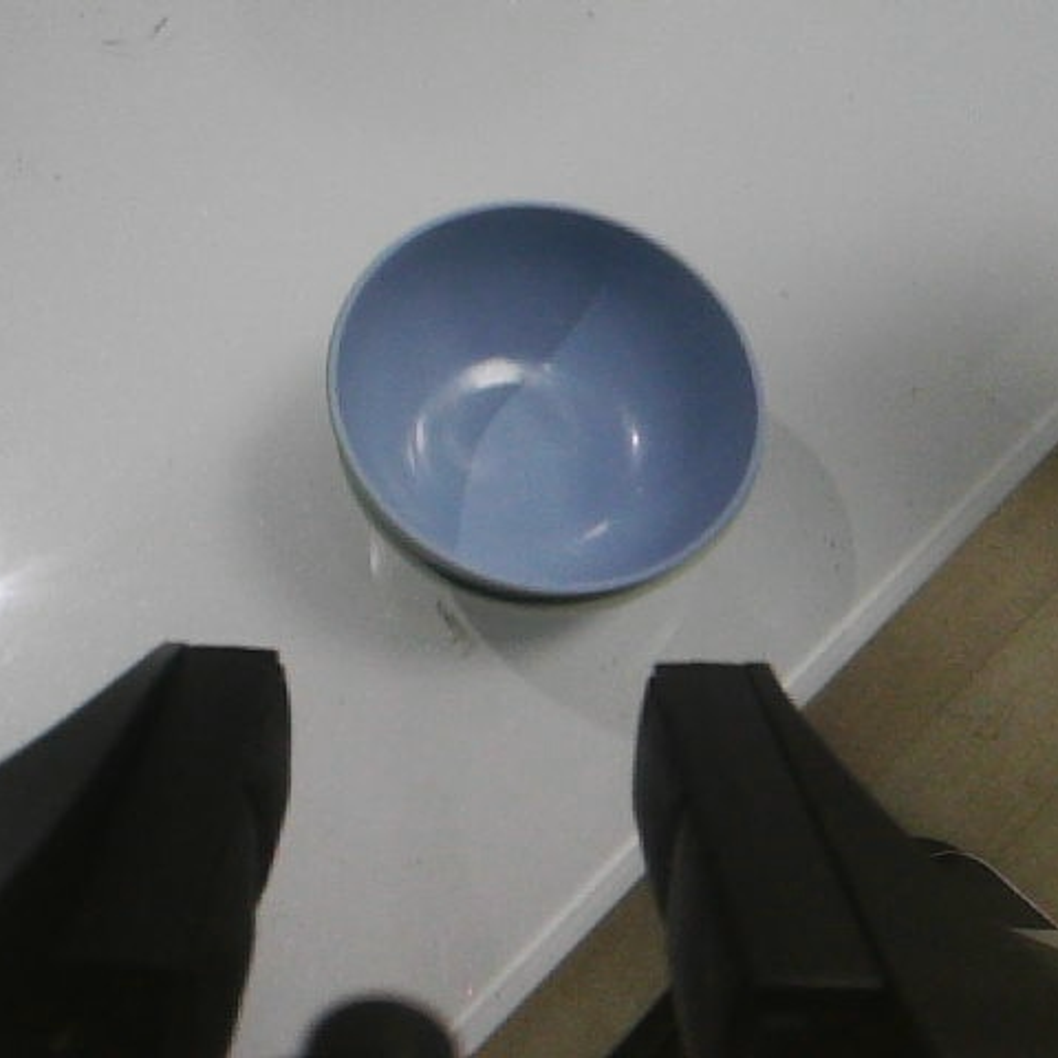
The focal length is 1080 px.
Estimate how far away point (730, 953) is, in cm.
7.8
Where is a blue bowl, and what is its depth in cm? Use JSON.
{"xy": [543, 397], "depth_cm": 38.4}
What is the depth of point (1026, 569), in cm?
118.9
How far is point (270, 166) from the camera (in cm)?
45.4
